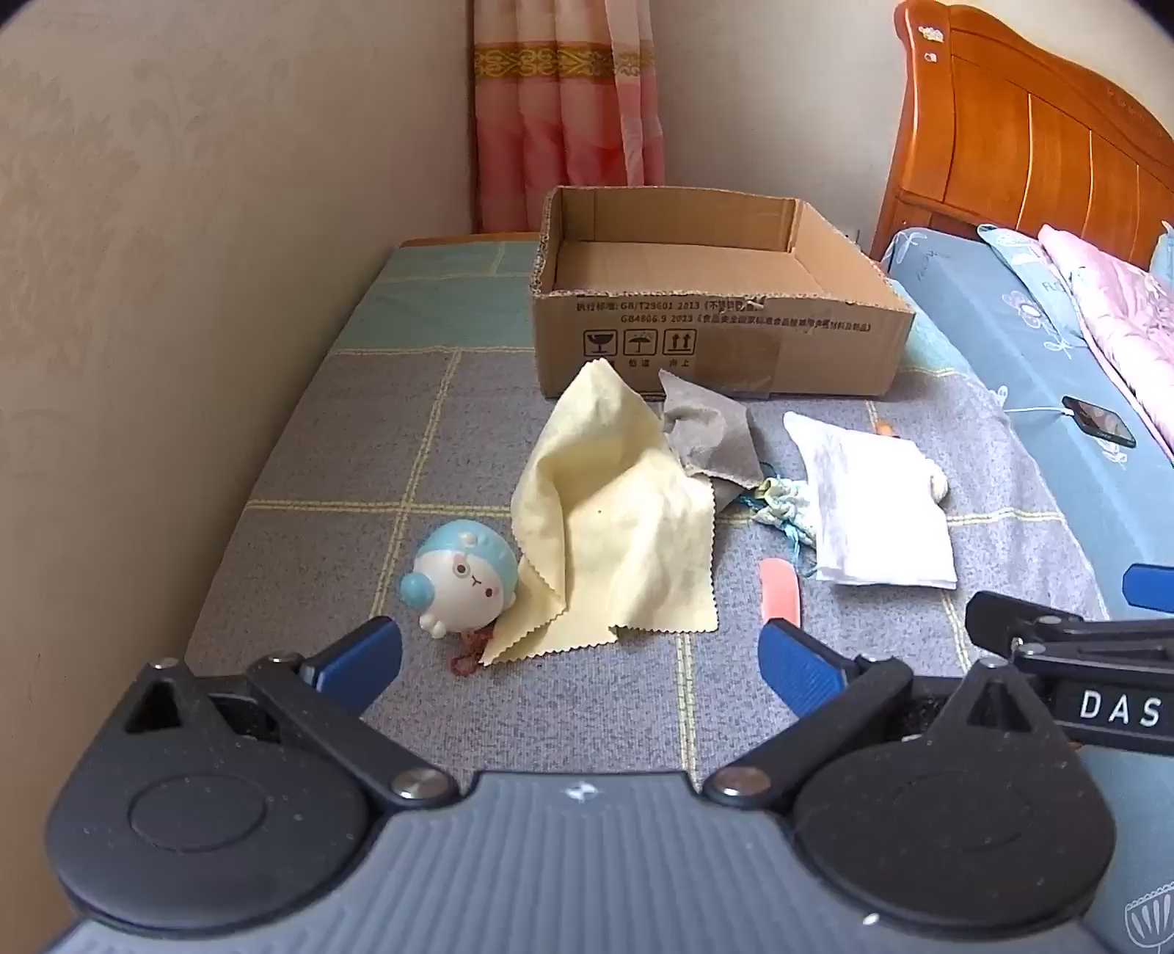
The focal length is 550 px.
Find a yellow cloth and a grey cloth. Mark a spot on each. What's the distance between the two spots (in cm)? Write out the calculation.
Yellow cloth: at (617, 536), depth ≈ 26.4 cm
Grey cloth: at (712, 434), depth ≈ 28.3 cm
Difference across the image ≈ 7.4 cm
Depth difference = 28.3 - 26.4 = 1.9 cm
Distance = √(difference across the image² + depth difference²) = √(7.4² + 1.9²) = 7.6 cm
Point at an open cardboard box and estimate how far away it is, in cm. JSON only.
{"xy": [723, 342], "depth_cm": 32.1}
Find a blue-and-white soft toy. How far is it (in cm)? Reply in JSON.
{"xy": [467, 577], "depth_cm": 21.9}
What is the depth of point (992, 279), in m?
0.835
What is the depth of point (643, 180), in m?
0.877
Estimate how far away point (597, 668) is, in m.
0.234
